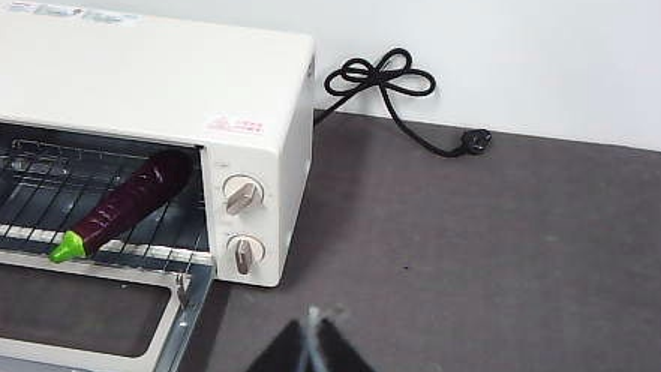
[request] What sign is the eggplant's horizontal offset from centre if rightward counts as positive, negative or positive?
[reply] negative
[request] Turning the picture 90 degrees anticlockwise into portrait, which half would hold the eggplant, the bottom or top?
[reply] bottom
